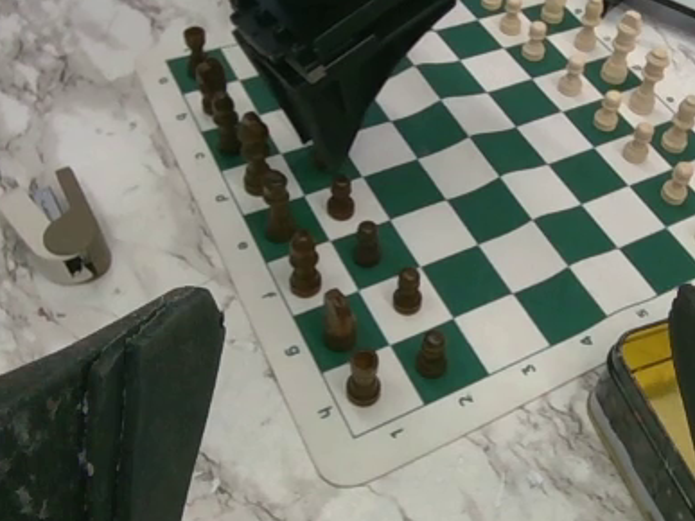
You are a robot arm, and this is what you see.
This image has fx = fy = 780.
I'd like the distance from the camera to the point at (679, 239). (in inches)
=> About 17.4 in.
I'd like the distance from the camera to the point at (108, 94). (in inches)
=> About 20.3 in.
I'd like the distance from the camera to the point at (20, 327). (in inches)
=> About 16.3 in.
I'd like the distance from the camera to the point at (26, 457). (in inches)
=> About 3.7 in.
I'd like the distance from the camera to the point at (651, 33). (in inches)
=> About 22.2 in.
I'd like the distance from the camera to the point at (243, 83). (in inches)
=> About 20.5 in.
